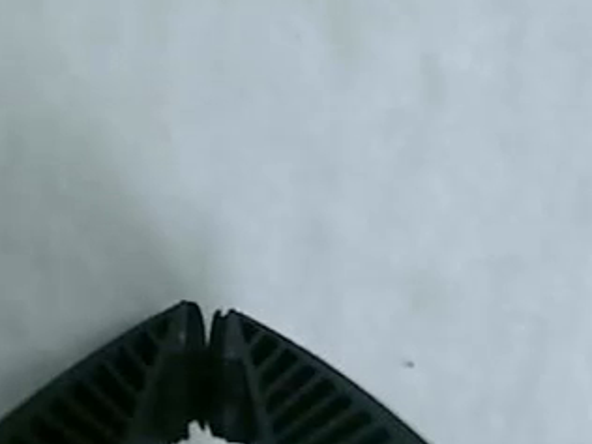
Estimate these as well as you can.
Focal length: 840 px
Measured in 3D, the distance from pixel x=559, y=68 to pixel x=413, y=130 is 3.2 cm.
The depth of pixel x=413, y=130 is 15.4 cm.
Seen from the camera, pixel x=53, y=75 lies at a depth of 13.6 cm.
